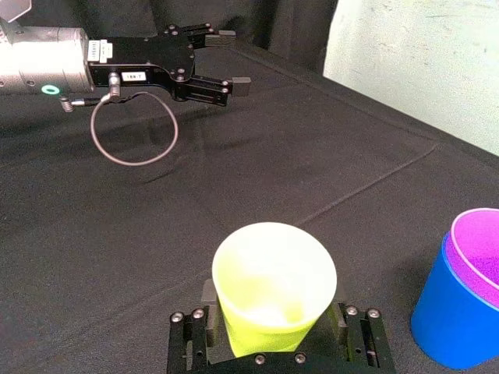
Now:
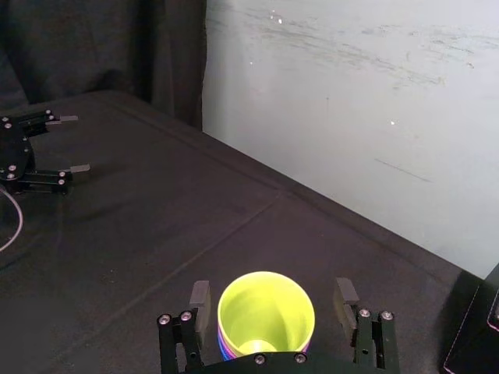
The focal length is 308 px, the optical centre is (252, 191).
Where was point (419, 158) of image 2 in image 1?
out of view
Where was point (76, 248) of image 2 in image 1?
[219, 171]
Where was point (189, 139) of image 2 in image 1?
[319, 85]
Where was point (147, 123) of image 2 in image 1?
[273, 68]
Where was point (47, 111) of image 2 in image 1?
[207, 24]
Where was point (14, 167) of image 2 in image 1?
[183, 71]
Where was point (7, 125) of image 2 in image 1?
[174, 33]
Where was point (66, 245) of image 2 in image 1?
[209, 168]
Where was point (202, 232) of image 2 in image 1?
[349, 173]
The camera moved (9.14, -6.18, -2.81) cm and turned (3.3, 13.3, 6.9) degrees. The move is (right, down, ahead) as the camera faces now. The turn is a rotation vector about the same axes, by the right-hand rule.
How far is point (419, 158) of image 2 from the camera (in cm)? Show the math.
Match in image 1: out of view, so can't triangulate
Depth by eye ~ 60.5 cm
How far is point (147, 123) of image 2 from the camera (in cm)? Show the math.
Match in image 1: (273, 68)
Lens distortion: small
Corrected for the turn = (273, 68) rotated by (-3.3, -13.3, -6.9) degrees = (188, 89)
Parallax in x = 188 - 147 = 41 px
Pixels from centre = 188 - 252 = -64 px
Depth = (focal length * move right - pixels from centre * move ahead) / parallax = (308 * 9.14 - (-64) * (-2.81)) / 41 = (2815.12 - 179.84) / 41 = 2635.28 / 41 = 64.3 cm
